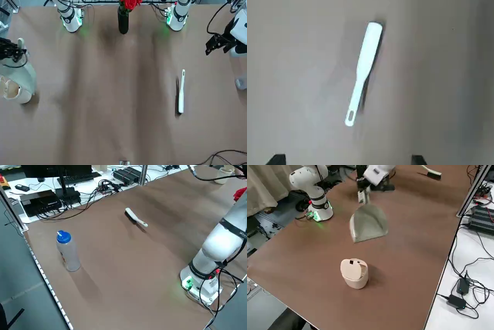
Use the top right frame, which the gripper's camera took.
### Q: how far are the fingertips from the brush seen at (366,59)?
A. 121 cm B. 61 cm C. 86 cm D. 43 cm
D

